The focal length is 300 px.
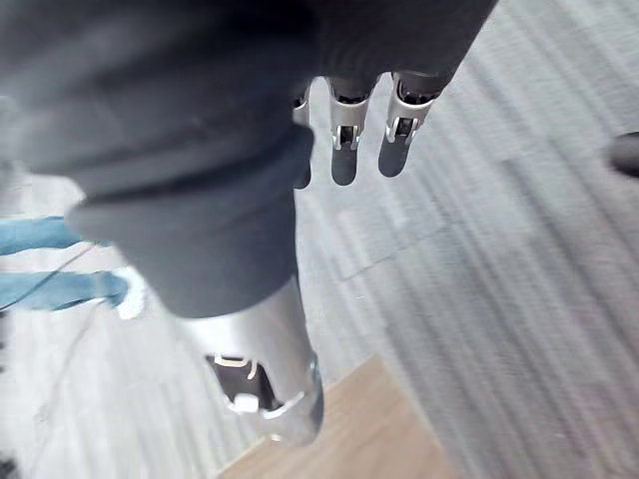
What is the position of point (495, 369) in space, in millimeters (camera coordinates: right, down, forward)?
(340, 220, 556)

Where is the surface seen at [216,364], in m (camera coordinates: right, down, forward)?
(-0.032, 0.039, 0.103)

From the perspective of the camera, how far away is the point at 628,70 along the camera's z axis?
0.442 m

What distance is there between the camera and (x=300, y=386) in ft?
0.383

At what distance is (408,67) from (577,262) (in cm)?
58.6

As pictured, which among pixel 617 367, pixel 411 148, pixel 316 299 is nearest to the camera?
pixel 617 367

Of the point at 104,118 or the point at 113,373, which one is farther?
the point at 113,373

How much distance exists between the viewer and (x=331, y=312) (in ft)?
2.455

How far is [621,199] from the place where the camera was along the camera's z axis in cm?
45.6

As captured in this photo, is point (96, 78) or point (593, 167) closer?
point (96, 78)

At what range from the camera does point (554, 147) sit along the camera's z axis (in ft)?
1.635

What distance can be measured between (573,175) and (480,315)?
0.279 metres

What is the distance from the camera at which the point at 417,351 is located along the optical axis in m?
0.633

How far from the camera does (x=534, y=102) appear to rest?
51.0 cm

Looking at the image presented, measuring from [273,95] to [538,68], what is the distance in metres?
0.661

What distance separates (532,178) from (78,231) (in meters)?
0.633

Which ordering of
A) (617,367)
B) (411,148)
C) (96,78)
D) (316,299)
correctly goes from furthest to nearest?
(316,299) > (411,148) > (617,367) > (96,78)

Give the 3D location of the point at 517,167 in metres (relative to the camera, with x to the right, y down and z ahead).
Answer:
(0.361, -0.146, 0.527)

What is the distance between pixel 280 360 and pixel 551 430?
645mm

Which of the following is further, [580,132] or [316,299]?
[316,299]

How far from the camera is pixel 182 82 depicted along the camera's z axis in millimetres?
41

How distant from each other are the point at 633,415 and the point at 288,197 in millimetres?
686

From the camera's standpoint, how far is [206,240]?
67mm
